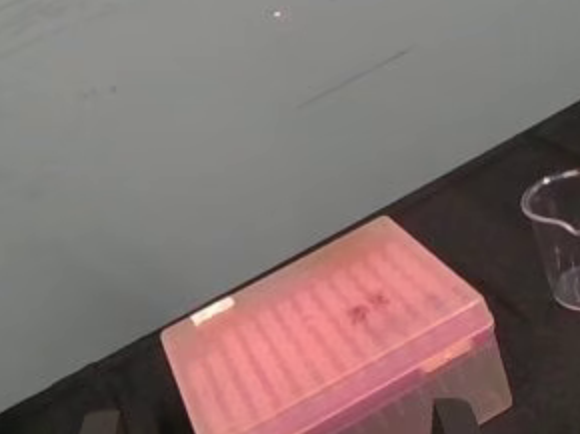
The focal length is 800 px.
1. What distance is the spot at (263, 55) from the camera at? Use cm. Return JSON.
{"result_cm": 66.8}
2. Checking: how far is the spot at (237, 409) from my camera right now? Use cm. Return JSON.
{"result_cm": 29.9}
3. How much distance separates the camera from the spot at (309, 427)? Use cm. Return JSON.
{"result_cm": 29.0}
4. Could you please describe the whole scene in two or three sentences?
A translucent box with a pink lid sits on a dark surface, with part of a clear, beaker-like container at the right edge. A plain grey area fills the upper left of the photo. Two dark gripper tips are just visible along the bottom edge.
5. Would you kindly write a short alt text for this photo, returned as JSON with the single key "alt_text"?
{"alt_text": "A pink-lidded translucent box and a clear container on a dark surface beside a grey area, seen from a gripper's camera."}
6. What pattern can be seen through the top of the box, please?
Rows of parallel stripes
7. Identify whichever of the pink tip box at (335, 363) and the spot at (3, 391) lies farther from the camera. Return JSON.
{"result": "spot at (3, 391)"}
